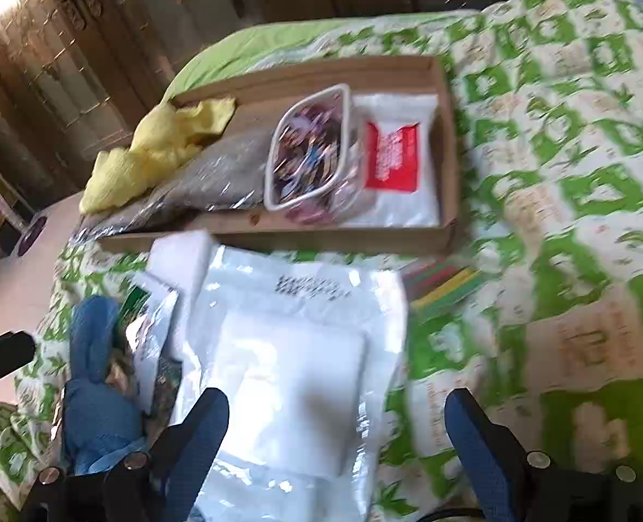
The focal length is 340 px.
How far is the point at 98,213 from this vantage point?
239 millimetres

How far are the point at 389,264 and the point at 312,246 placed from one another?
0.05 m

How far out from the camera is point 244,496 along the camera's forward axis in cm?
13.8

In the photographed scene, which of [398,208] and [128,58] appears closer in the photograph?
[398,208]

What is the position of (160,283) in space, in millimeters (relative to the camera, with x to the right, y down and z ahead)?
(-100, 12, 193)

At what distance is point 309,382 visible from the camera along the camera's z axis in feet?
0.51

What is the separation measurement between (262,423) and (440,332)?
0.10m

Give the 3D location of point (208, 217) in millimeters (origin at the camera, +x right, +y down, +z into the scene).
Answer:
(-89, -36, 257)

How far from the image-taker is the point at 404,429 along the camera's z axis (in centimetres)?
14.2

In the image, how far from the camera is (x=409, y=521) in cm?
11.6

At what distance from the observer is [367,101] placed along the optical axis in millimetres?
242

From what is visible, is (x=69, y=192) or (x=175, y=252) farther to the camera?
(x=69, y=192)

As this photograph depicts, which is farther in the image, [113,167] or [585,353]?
[113,167]

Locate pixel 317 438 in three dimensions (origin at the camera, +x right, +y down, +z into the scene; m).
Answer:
(-0.002, 0.085, 0.145)

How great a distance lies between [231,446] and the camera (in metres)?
0.15

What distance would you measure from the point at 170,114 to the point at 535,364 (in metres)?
0.33

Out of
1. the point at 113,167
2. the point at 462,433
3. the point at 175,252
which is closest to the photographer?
the point at 462,433

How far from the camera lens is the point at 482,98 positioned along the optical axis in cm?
24.8

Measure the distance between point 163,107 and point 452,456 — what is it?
350mm

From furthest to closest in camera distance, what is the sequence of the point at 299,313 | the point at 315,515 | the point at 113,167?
the point at 113,167 > the point at 299,313 > the point at 315,515

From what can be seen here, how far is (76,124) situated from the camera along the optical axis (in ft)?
4.05

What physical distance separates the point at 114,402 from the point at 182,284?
0.278 feet

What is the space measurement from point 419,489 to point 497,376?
6.3 centimetres
